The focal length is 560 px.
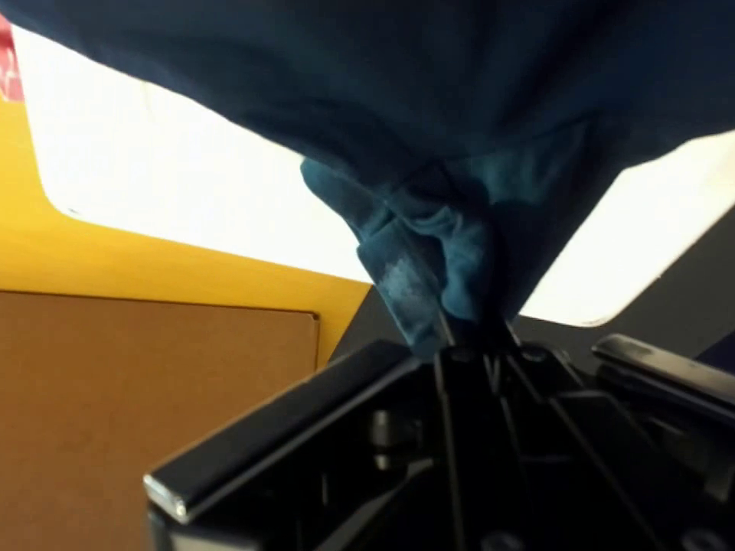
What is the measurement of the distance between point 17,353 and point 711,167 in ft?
1.70

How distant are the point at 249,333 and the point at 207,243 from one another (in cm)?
27.5

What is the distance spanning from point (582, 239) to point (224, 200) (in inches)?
5.92

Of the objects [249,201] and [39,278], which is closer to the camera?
[249,201]

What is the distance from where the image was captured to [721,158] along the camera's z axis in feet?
0.69

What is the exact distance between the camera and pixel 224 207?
0.23 m

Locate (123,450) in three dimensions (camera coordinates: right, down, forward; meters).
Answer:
(-0.186, 0.134, 0.431)

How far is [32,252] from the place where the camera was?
49.3 cm

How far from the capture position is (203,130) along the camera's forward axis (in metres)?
0.21

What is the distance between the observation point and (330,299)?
0.52 m

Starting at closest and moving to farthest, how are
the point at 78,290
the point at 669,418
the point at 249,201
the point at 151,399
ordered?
the point at 669,418
the point at 249,201
the point at 151,399
the point at 78,290

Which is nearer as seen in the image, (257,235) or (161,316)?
(257,235)

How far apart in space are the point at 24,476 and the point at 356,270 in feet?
1.07

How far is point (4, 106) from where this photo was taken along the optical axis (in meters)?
0.39

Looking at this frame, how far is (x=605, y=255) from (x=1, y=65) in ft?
1.14

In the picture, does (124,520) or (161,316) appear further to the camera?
(161,316)

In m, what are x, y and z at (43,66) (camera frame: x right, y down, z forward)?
(-0.112, -0.072, 0.195)

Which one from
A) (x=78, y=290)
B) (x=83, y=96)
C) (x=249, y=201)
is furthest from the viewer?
(x=78, y=290)

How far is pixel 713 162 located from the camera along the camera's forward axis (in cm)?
21.0

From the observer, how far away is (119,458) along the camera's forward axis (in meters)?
0.43

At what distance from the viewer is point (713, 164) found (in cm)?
21.0

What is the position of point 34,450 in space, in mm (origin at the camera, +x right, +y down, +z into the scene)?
(-251, 132, 426)

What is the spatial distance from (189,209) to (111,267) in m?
0.31
